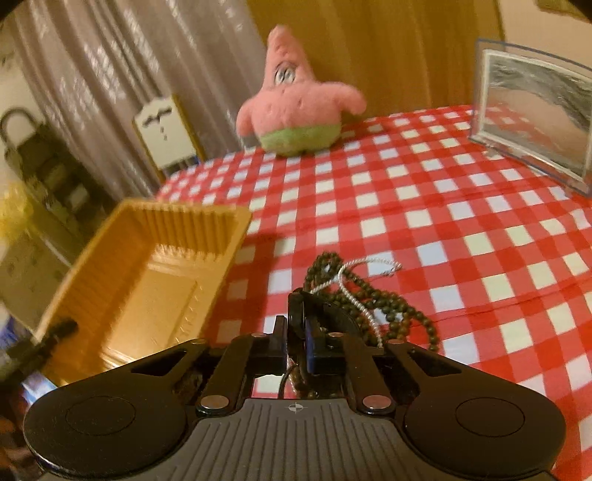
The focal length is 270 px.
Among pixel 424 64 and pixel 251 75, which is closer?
pixel 424 64

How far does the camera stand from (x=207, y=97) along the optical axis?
4.069 ft

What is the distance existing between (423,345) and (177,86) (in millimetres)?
1567

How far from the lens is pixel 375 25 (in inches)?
14.31

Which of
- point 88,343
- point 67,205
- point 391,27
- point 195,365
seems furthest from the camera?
point 67,205

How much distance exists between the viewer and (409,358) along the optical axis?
0.074 metres

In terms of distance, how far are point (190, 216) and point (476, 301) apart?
0.329 meters

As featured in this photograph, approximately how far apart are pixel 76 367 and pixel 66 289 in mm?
96

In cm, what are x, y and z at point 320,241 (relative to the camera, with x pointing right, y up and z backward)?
(2.8, 1.7, -31.8)

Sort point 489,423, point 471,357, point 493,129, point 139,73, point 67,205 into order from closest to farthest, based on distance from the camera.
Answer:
point 489,423, point 471,357, point 493,129, point 139,73, point 67,205

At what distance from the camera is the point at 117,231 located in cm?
32.7

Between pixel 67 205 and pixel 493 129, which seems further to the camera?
pixel 67 205

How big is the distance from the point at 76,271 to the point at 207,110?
1.324 m

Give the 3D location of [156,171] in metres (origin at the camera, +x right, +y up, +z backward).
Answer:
(-0.852, 0.518, -1.481)

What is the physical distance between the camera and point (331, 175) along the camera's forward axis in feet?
1.334

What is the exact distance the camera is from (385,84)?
453 mm

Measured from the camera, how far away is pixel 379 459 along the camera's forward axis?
3.9cm

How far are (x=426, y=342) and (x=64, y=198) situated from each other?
89.13 inches

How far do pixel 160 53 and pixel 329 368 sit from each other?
1617 millimetres

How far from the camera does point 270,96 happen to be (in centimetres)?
40.7

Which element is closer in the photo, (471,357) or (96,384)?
(96,384)

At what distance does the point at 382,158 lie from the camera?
0.397 meters

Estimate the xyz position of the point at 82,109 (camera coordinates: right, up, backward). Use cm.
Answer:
(-140.4, 96.5, -121.7)
